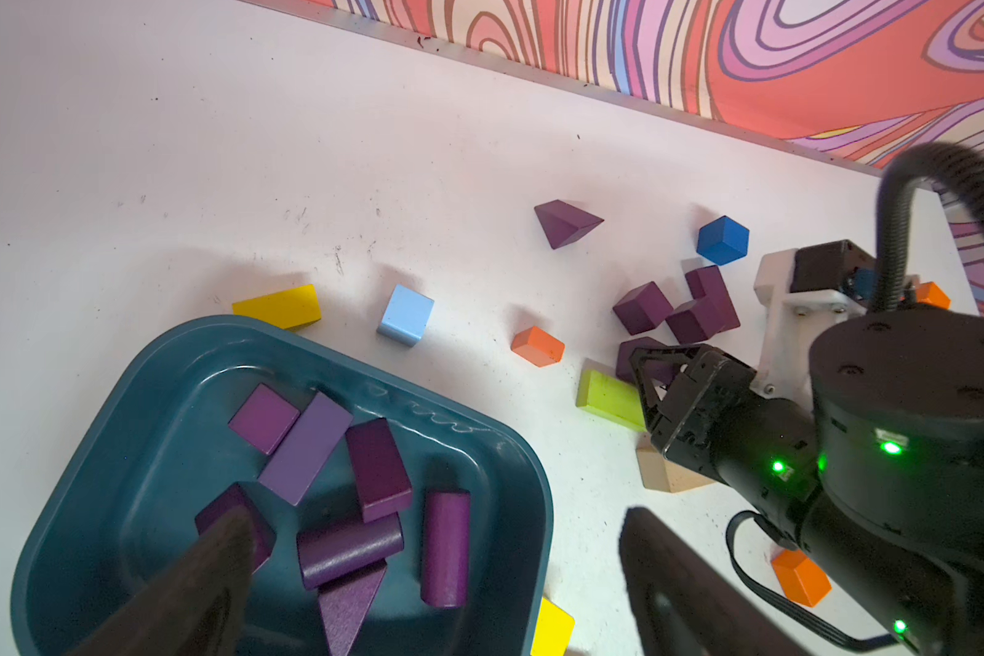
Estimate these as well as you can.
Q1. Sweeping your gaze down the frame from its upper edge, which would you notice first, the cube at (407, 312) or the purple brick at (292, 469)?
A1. the cube

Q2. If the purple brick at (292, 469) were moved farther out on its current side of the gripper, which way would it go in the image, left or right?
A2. left

